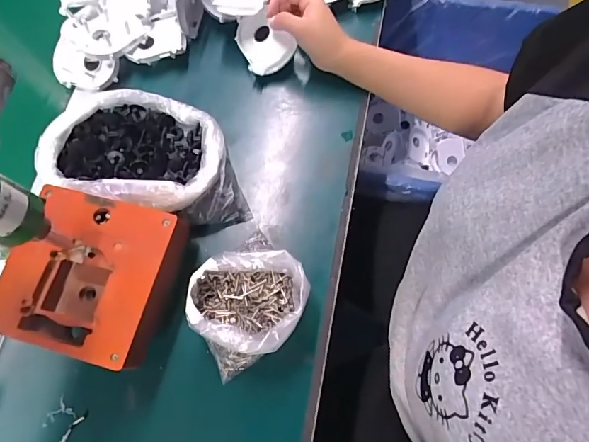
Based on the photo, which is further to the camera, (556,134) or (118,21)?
(118,21)

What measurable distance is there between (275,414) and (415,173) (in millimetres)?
432

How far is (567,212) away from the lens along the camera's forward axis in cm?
25.9

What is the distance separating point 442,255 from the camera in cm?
35.4

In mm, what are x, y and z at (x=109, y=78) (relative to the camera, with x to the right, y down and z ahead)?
(-243, -186, 524)

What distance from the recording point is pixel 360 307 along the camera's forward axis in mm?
678

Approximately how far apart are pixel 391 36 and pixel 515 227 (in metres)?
0.628

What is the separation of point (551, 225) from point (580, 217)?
0.083 ft

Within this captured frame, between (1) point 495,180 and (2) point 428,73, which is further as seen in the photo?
(2) point 428,73

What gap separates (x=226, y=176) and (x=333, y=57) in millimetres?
194

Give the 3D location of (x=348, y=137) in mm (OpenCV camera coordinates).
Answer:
(66, -102, 485)

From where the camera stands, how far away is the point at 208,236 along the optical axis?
0.461 m

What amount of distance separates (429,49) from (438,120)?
39.5 centimetres

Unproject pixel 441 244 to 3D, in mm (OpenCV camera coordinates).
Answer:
(130, 20, 352)

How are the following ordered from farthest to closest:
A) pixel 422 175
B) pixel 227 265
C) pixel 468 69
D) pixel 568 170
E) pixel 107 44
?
pixel 422 175 → pixel 107 44 → pixel 468 69 → pixel 227 265 → pixel 568 170

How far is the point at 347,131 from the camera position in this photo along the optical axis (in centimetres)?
48.7

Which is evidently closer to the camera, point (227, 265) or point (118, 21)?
point (227, 265)

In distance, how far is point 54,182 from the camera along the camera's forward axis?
1.444ft

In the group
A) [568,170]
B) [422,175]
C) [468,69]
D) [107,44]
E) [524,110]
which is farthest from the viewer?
[422,175]

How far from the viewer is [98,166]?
46.5 cm

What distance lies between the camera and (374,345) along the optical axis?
67.4 cm

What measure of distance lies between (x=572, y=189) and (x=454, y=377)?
5.94 inches

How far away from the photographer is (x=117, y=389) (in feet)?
1.364
